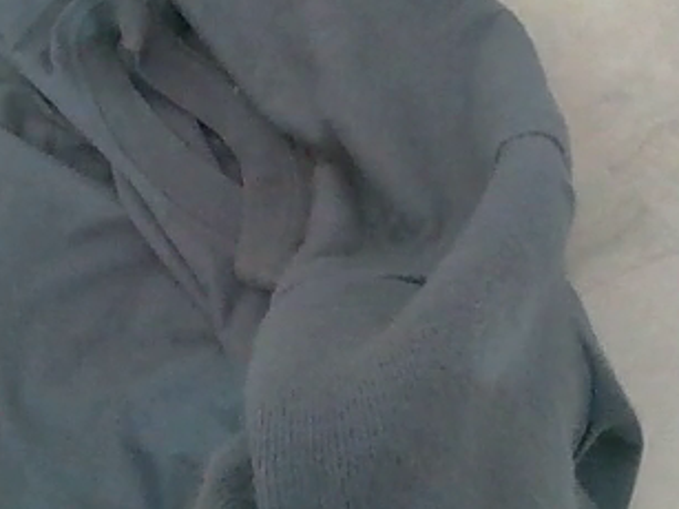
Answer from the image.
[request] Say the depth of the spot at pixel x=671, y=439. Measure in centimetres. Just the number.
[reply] 35
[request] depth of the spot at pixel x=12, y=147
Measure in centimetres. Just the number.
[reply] 42
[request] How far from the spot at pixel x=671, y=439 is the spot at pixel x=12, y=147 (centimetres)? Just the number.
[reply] 33
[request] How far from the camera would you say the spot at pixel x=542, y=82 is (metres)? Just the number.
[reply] 0.35
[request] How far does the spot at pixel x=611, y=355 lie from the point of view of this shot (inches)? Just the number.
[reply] 14
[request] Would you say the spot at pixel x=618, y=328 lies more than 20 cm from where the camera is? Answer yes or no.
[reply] Yes
